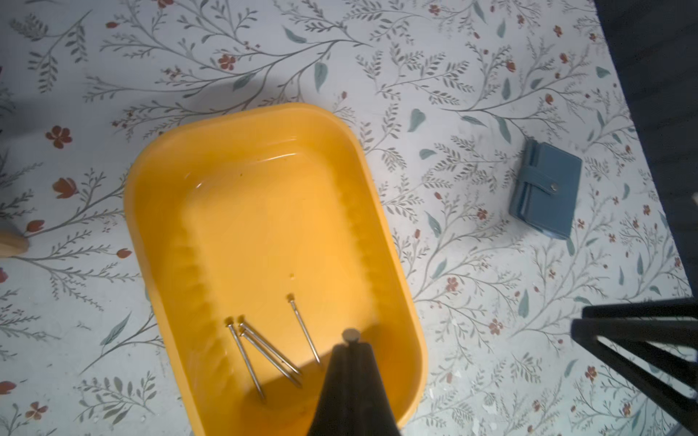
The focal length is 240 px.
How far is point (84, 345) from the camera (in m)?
0.190
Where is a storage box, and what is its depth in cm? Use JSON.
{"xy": [264, 226], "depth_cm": 23.1}
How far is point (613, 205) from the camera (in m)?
0.362
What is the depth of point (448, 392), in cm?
26.7
